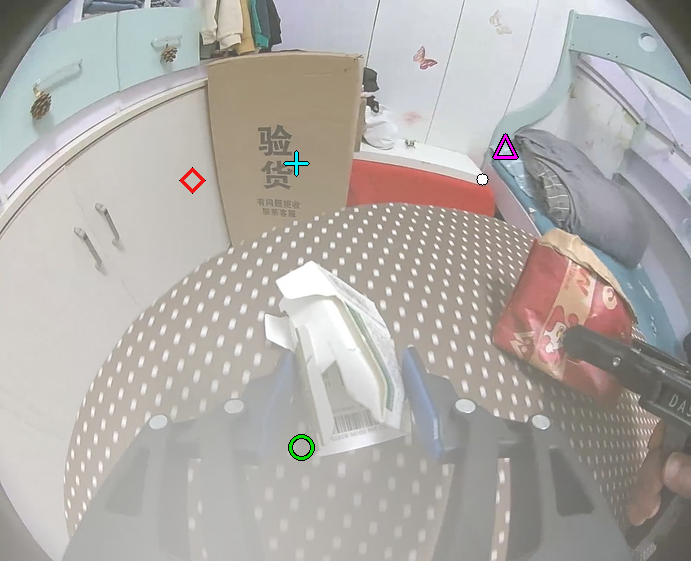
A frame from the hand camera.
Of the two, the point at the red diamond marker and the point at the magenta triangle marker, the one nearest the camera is the point at the red diamond marker.
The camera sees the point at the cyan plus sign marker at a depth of 29 inches.
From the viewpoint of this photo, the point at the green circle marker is 4 inches away.
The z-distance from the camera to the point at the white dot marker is 43 inches.
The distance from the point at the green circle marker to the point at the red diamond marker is 32 inches.
